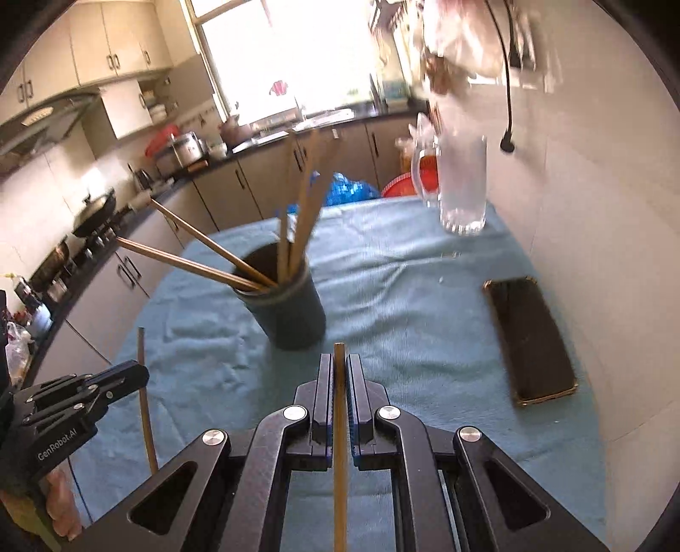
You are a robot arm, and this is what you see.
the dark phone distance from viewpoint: 21.4cm
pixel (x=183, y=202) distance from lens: 128.7cm
